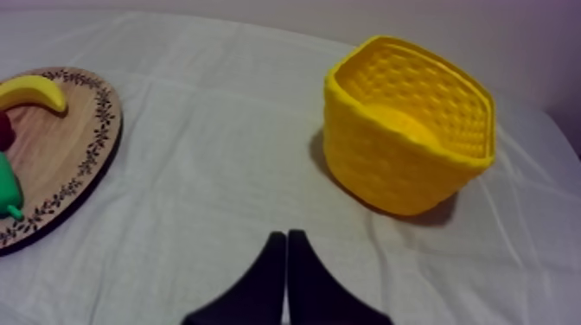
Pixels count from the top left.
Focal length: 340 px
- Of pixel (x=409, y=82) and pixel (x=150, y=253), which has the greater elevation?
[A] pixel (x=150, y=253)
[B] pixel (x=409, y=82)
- [B] pixel (x=409, y=82)
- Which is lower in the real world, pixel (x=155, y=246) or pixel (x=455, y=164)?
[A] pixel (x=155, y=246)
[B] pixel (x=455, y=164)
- [A] pixel (x=155, y=246)
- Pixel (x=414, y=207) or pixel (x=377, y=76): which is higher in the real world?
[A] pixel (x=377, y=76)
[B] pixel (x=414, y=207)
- [A] pixel (x=377, y=76)
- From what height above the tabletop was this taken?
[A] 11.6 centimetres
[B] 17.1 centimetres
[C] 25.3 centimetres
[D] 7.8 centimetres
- [C] 25.3 centimetres
